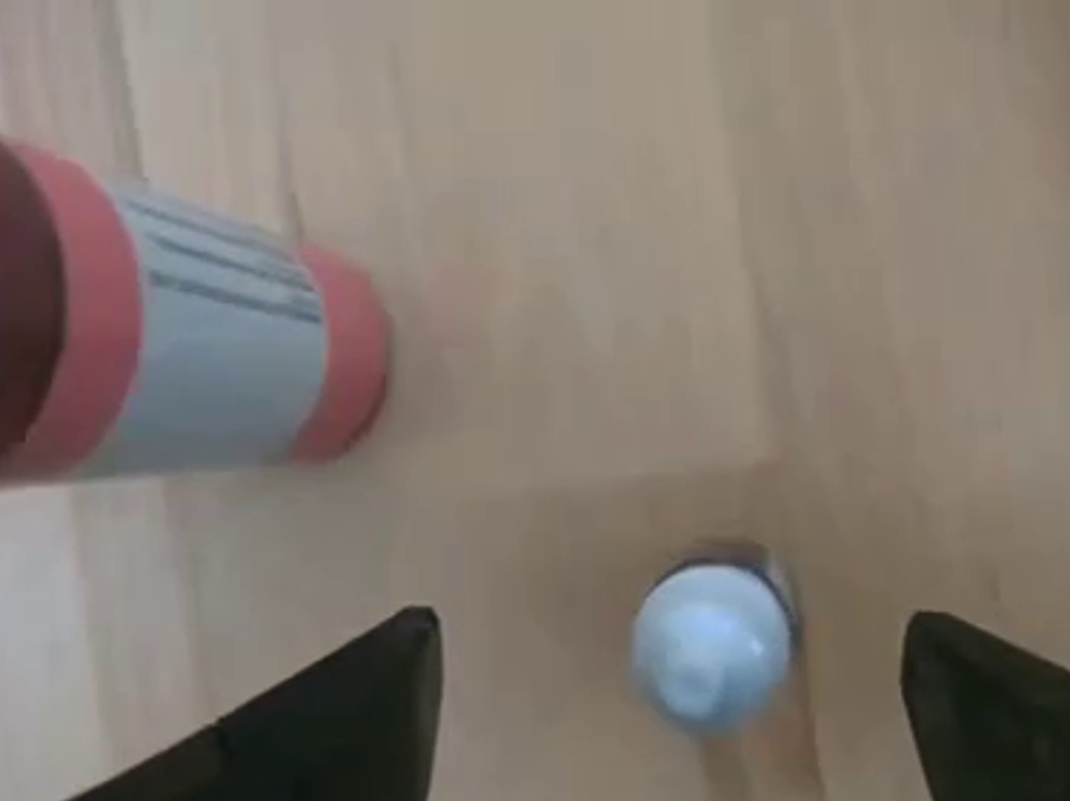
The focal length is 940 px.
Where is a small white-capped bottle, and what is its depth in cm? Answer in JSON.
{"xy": [708, 639], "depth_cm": 9.8}
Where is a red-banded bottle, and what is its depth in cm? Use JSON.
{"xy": [58, 318], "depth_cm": 8.5}
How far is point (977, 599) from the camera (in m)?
0.130
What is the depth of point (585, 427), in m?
0.140
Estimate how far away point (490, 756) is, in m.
0.148
